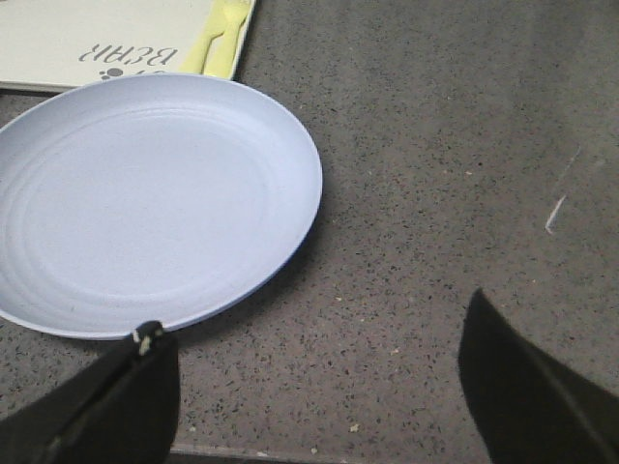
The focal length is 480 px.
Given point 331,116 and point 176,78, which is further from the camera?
point 331,116

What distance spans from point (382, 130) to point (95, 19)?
12.34 inches

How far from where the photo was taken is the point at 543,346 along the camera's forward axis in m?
0.267

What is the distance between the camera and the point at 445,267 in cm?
29.9

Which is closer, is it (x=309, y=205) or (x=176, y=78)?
(x=309, y=205)

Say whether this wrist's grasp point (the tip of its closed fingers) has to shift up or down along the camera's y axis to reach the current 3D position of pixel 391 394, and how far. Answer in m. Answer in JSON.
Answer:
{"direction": "down", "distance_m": 0.058}

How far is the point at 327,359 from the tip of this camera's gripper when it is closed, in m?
0.148

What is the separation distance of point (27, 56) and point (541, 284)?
0.459 m

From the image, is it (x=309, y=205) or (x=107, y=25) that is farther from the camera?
(x=107, y=25)

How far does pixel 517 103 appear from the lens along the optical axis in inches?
16.13

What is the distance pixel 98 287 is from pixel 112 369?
21.2cm

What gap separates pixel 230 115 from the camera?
14.37 inches

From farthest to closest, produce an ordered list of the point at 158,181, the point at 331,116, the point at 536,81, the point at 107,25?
the point at 107,25, the point at 536,81, the point at 331,116, the point at 158,181

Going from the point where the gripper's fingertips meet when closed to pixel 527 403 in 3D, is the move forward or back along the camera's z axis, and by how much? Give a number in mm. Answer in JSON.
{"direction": "back", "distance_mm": 33}

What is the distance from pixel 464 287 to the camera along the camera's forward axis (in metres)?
0.290

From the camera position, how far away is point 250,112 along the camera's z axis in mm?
359

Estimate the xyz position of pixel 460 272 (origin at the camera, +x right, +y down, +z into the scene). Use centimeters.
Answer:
(9.6, 3.2, 29.7)

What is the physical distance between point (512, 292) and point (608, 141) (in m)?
0.183

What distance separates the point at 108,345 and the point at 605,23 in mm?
559

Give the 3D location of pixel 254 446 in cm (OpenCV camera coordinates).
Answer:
(-2.5, 10.8, 22.9)

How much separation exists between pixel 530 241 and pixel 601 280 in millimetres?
46

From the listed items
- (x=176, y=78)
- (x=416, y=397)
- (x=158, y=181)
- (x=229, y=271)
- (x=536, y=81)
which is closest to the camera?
(x=416, y=397)

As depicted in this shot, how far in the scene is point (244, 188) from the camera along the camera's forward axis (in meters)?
0.333

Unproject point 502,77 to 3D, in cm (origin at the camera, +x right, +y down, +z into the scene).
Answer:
(17.8, -13.0, 43.5)

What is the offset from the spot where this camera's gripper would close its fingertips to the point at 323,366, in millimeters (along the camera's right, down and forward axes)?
(6, 46, 139)

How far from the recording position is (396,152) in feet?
1.206

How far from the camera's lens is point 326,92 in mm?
414
